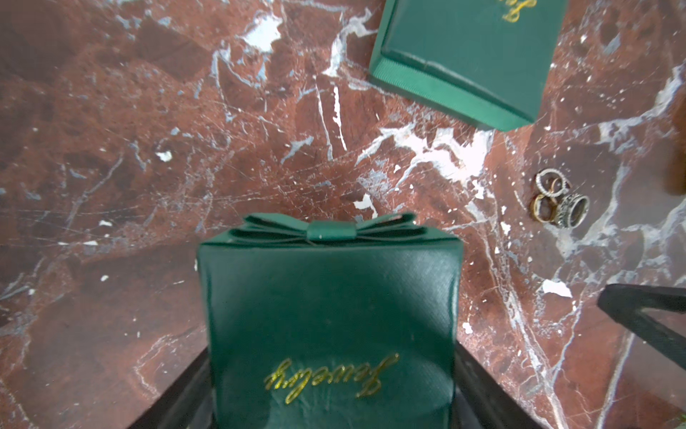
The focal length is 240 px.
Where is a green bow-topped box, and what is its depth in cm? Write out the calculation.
Location: (332, 300)
Endpoints: (207, 321), (456, 321)
Size in the image = 456 - 207 = 249 px
Actual size ~ 8.0 cm
Depth = focal length * actual size / size in the image = 240 * 8.0 / 249 = 7.7 cm
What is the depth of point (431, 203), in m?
0.150
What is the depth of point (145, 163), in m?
0.121
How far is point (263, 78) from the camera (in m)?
0.128
